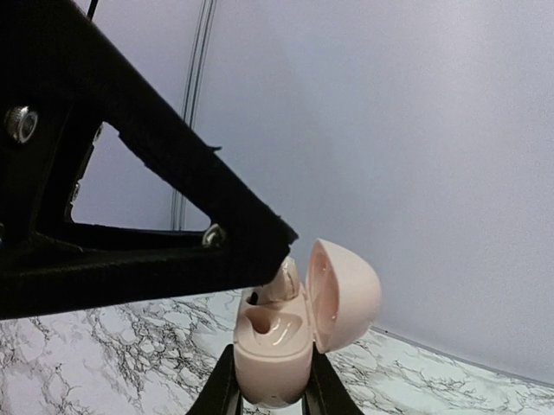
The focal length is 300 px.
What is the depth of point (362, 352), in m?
0.489
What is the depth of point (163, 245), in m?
0.078
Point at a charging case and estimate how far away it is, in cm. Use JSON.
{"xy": [280, 386], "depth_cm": 6.2}
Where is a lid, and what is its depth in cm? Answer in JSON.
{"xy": [343, 287], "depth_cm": 6.8}
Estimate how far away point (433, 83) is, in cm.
48.0
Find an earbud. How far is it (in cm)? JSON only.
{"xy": [283, 289], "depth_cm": 8.8}
